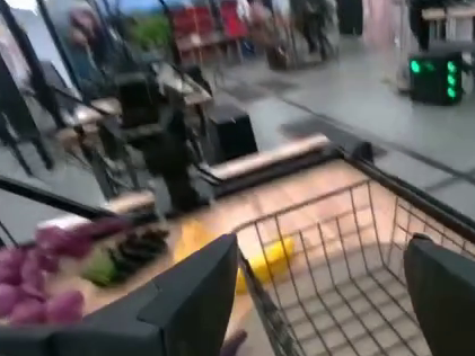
The basket at pixel (333,304) lies ahead of the gripper tips, along the gripper axis, by 28.5 centimeters.
Measured left/right from the fingertips, the yellow fruit at pixel (279,255) sits 2.4 centimeters left.
In the photo, the basket at pixel (333,304) is found to the right of the gripper.
In the gripper's frame, the basket at pixel (333,304)'s up/down displacement from the approach line is 23.7 centimeters down.
In the gripper frame, the vertical correction needed to align with the yellow fruit at pixel (279,255) is 21.6 centimeters down.
